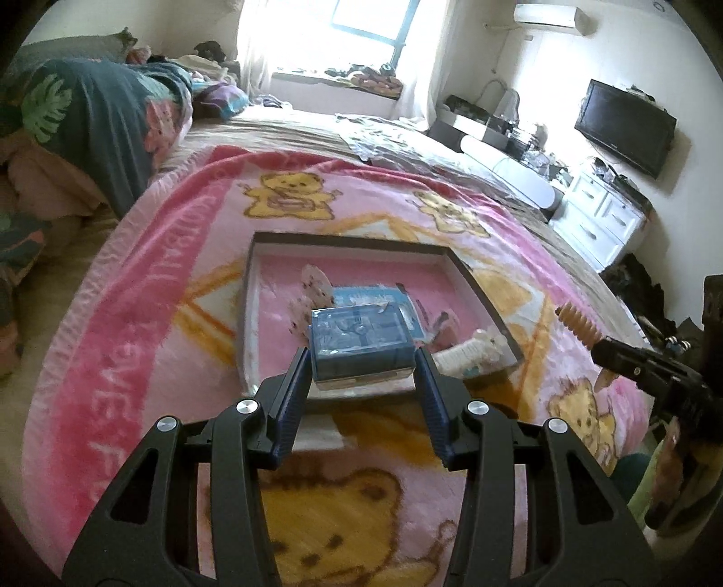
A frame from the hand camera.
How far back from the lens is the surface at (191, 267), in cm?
31.5
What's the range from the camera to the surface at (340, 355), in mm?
106
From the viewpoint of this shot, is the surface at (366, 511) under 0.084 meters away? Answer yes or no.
No.
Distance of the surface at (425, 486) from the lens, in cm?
18.6
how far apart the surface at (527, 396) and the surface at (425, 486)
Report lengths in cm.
18.9
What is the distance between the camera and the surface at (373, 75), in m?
2.202
